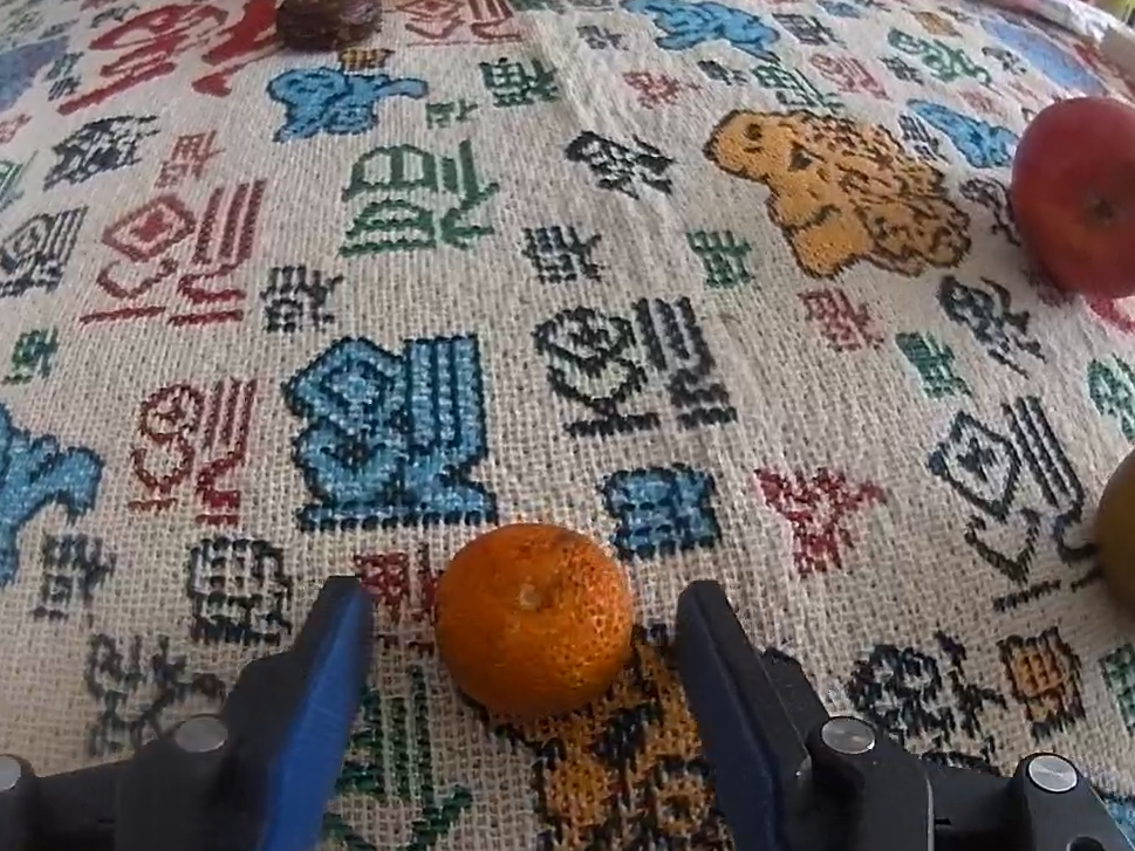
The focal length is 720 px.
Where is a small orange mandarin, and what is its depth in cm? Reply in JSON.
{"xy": [531, 598], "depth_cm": 10.6}
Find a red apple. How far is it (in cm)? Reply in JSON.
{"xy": [1103, 203], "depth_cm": 15.7}
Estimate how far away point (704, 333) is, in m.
0.170
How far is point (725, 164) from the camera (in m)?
0.219
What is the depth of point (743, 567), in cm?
13.2
